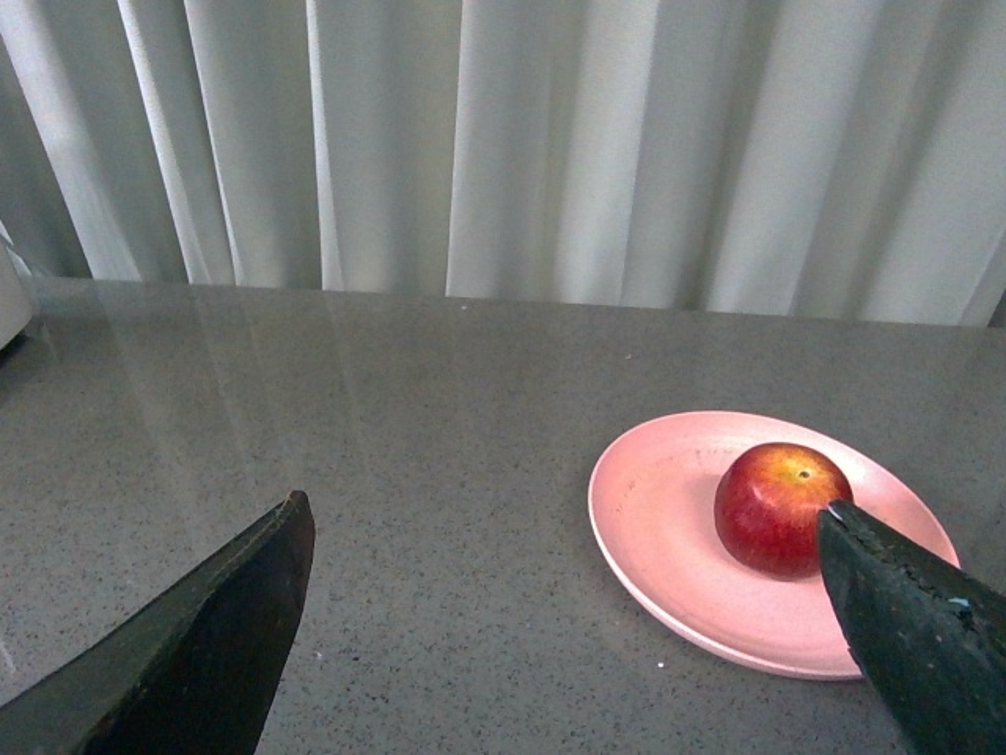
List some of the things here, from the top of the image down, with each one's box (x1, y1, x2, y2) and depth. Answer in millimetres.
1. gray curtain: [0, 0, 1006, 326], 614 mm
2. pink plate: [588, 412, 959, 680], 447 mm
3. red apple: [714, 442, 854, 579], 359 mm

